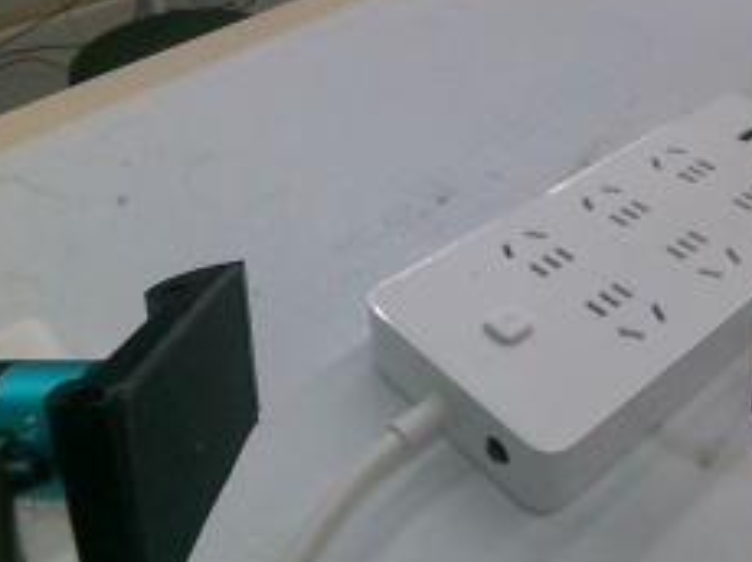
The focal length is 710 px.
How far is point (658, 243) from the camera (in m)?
0.25
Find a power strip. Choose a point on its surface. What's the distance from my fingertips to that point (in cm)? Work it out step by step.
Where the fingertips would meet: at (505, 344), depth ≈ 11.4 cm
Power strip: at (567, 321), depth ≈ 22.2 cm
Forward = object depth - fingertip depth = 22.2 - 11.4 = 10.8 cm
Right of the fingertips ≈ 2.8 cm
Down from the fingertips ≈ 0.0 cm
Distance = √(forward² + right² + down²) = √(10.8² + 2.8² + 0.0²) = 11.2 cm
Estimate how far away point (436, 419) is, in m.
0.21
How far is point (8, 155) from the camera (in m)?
0.36
